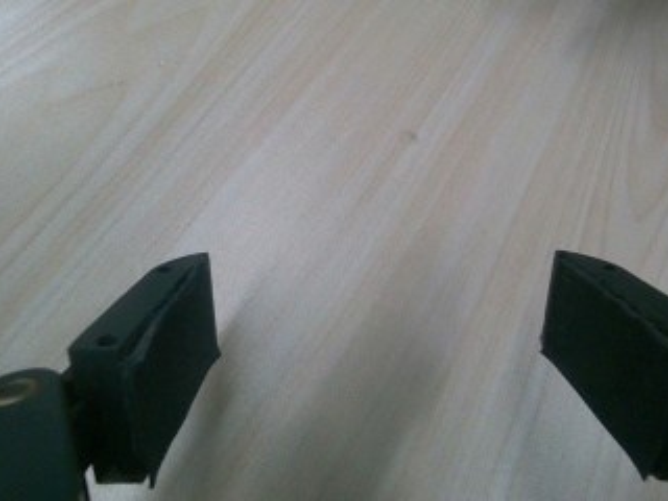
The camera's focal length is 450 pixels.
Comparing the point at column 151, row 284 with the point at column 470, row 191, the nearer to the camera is the point at column 151, row 284.
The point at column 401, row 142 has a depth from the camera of 15.4 centimeters.
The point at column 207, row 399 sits 11.4 centimeters from the camera.
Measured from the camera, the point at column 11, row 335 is 11.3 centimeters away.
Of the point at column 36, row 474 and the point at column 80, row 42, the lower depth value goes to the point at column 36, row 474.
